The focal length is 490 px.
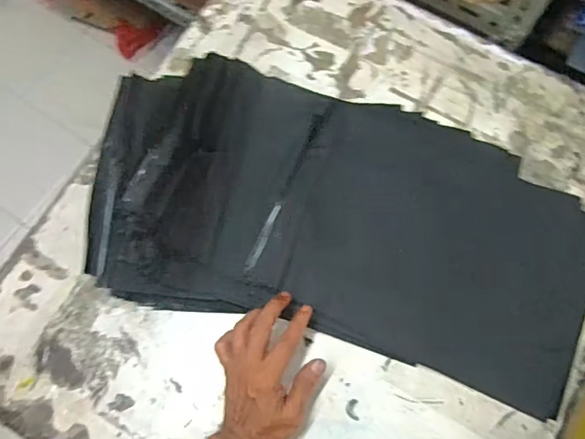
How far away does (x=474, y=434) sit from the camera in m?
0.512

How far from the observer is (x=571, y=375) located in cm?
53.0

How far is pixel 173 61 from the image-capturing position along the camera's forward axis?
0.672 metres

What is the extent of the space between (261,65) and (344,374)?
1.353 feet

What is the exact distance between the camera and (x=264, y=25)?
0.689 m

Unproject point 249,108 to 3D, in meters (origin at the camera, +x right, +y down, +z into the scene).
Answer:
(-0.051, -0.134, 0.607)

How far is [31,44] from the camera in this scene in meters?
1.619

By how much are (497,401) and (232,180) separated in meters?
0.391

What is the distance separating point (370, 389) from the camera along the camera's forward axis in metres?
0.532

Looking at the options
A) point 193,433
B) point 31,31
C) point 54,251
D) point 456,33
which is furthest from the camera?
point 31,31

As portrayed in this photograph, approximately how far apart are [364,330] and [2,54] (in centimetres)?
158.3

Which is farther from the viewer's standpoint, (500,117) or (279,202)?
(500,117)

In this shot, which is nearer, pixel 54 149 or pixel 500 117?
pixel 500 117

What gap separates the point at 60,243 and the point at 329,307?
32.7cm

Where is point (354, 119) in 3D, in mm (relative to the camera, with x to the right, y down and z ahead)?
(80, -127, 627)

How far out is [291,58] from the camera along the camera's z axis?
0.672 metres

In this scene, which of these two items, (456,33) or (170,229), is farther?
(456,33)

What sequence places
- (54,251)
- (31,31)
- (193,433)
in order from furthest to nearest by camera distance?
(31,31) → (54,251) → (193,433)

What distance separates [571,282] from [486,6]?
371mm

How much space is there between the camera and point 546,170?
610mm

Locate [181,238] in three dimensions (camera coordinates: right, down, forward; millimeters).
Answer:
(-123, 22, 551)

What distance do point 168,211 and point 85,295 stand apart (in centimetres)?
14.6

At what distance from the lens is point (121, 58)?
1590mm
